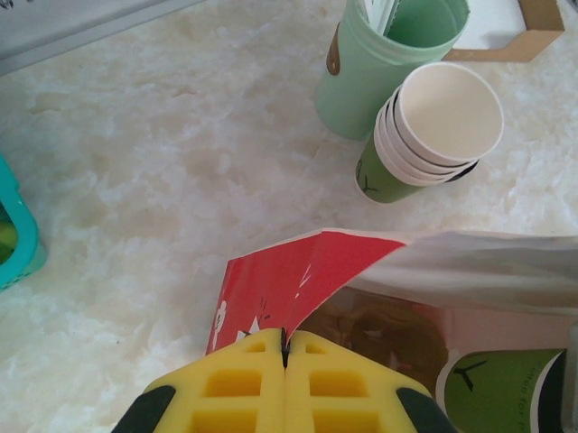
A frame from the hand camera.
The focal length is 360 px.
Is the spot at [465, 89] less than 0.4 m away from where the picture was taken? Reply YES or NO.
YES
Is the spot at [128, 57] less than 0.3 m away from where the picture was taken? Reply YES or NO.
NO
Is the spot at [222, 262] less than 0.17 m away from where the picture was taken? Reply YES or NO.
NO
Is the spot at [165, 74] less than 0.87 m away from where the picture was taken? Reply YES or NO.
YES
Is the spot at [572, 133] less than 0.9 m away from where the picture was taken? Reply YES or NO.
YES
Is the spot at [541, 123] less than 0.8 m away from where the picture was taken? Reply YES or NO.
YES
